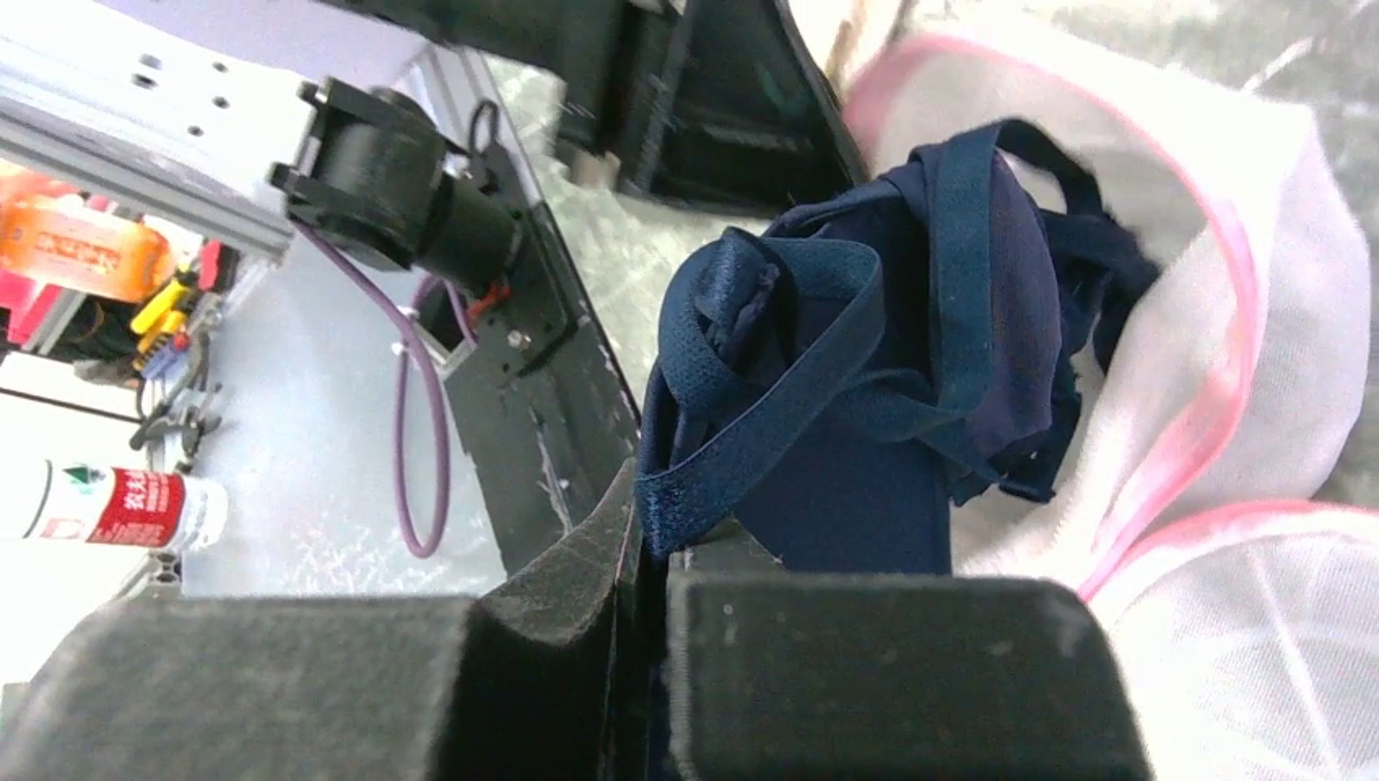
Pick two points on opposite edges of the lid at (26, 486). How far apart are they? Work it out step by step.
Physical span ≈ 5.9 cm
Endpoints: (26, 456), (26, 536)
Apparent span = 536 − 456 = 80 px
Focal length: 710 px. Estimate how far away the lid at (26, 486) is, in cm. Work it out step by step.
Depth = focal length × physical span ÷ apparent span = 710 × 5.9 ÷ 80 = 52.4 cm
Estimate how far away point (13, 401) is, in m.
2.248
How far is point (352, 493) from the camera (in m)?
0.523
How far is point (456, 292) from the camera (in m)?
0.498
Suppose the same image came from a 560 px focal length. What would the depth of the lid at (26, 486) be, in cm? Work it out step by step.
Depth = focal length × physical span ÷ apparent span = 560 × 5.9 ÷ 80 = 41.3 cm
